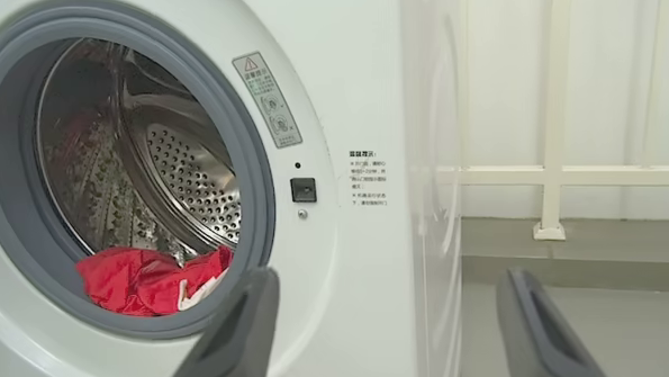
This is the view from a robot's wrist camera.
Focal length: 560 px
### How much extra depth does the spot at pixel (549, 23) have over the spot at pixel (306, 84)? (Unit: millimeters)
873mm

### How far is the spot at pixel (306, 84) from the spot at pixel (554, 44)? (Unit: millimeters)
984mm

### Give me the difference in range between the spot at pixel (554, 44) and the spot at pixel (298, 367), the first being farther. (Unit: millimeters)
719mm

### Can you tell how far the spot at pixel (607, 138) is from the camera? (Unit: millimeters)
1352mm

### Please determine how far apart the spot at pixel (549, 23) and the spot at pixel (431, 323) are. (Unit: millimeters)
1028mm

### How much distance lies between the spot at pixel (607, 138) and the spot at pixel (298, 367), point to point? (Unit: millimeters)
1135mm

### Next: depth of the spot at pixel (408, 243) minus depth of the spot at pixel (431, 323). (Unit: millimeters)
-80mm

